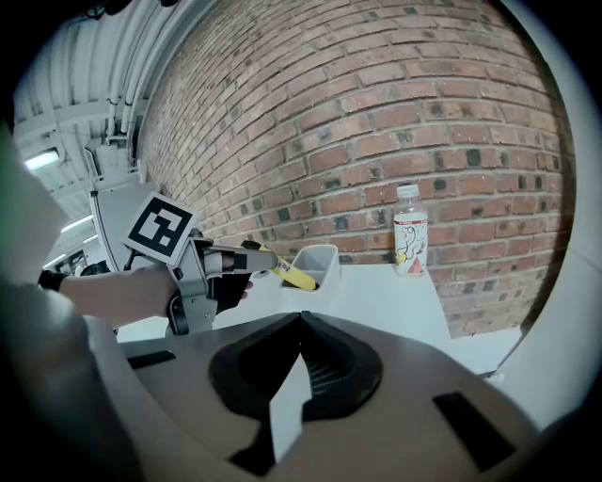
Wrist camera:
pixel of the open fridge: not in view
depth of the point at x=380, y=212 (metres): 0.32
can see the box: true
